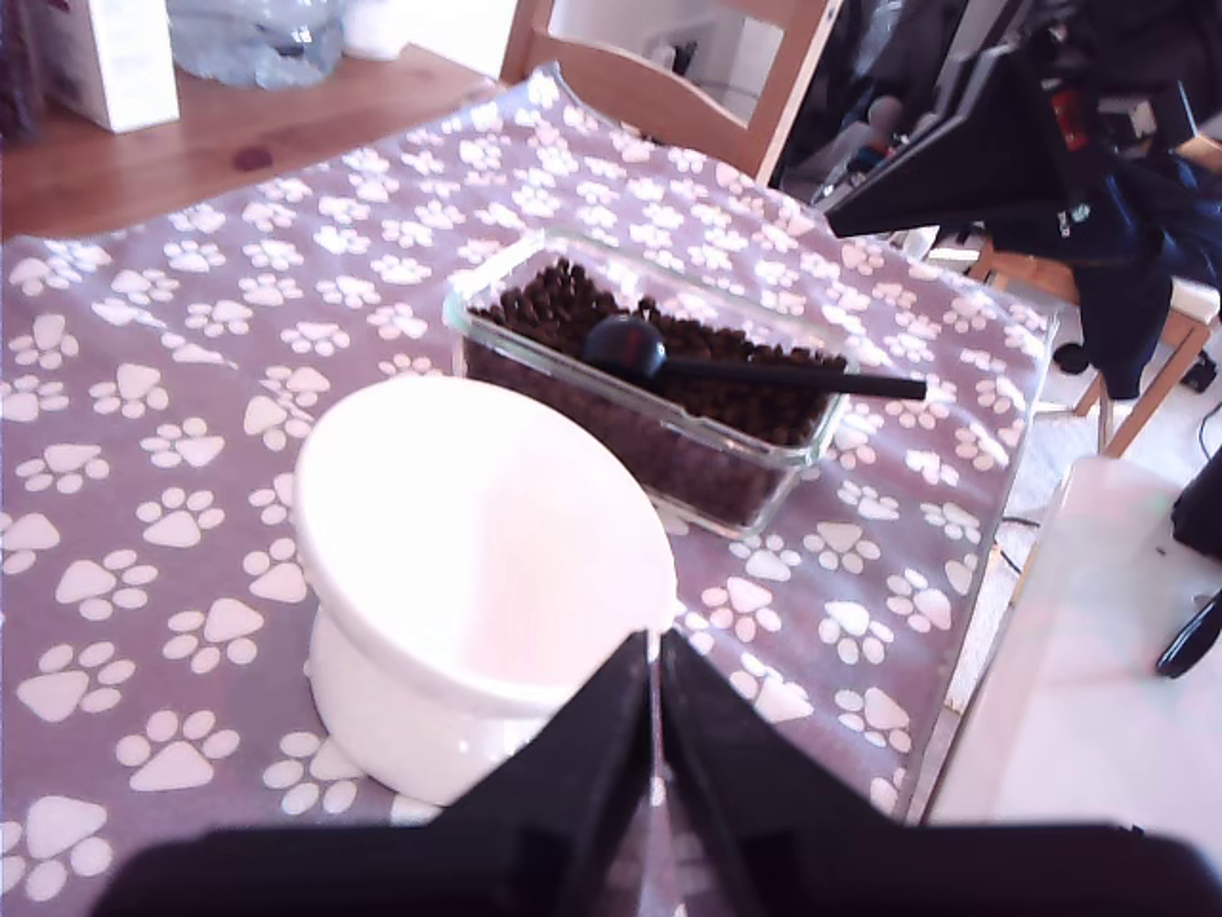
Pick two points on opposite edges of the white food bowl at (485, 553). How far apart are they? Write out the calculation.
Real size ≈ 13.1 cm
Opposite edges: (309, 672), (595, 439)
Size in pixels = √((595 − 309)² + (672 − 439)²) = 369 px
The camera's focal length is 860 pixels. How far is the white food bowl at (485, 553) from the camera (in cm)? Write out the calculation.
Distance from the camera = focal length × real size ÷ size in pixels = 860 × 13.1 ÷ 369 = 30.5 cm
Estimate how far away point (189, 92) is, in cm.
65.4
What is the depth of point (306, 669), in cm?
30.7
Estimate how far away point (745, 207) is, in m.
0.693
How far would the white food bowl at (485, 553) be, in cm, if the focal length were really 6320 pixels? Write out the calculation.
Distance from the camera = focal length × real size ÷ size in pixels = 6320 × 13.1 ÷ 369 = 224.4 cm
